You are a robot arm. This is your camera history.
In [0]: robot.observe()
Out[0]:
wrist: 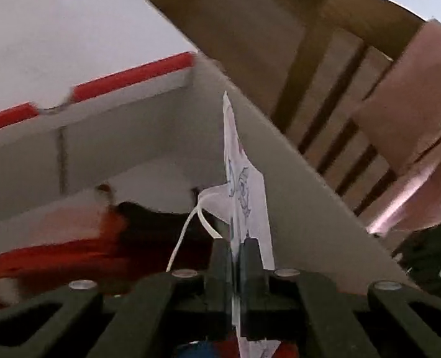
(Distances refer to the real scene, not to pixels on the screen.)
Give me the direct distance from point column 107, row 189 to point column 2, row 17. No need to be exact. 26cm
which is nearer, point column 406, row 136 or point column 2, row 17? Point column 2, row 17
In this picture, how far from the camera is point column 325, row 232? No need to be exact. 28cm
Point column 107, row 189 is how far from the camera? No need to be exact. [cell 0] 35cm
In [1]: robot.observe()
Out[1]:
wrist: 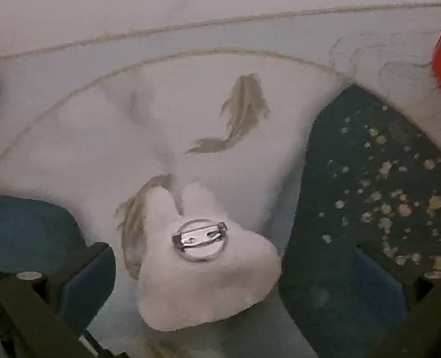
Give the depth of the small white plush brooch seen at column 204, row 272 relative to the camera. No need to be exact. 16cm
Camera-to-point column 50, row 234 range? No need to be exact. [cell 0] 31cm
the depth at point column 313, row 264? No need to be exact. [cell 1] 18cm
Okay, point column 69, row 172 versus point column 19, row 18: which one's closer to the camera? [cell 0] Point column 69, row 172
